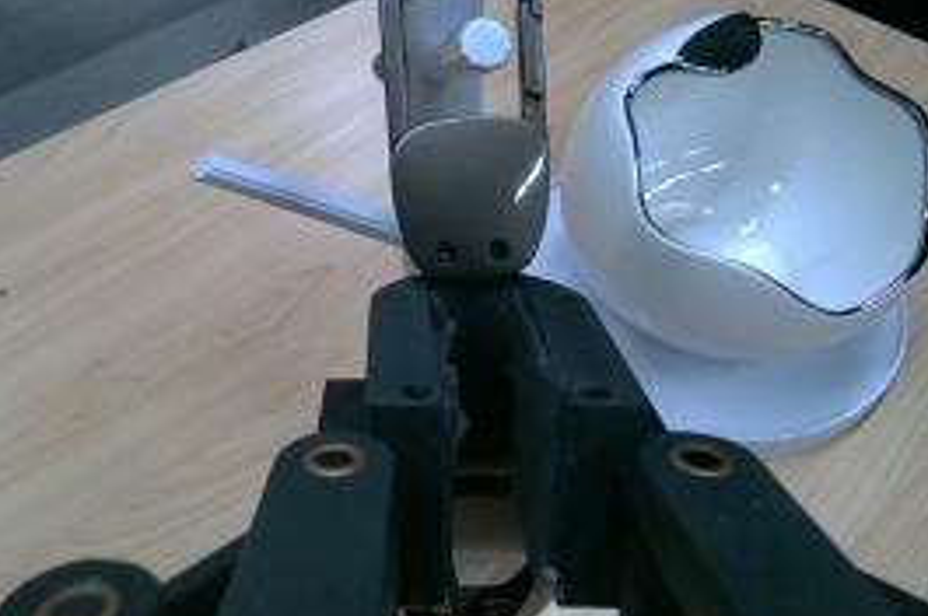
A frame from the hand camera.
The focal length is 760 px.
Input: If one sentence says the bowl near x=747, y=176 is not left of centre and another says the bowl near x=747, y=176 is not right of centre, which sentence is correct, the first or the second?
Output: the first
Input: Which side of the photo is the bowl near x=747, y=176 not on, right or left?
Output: left
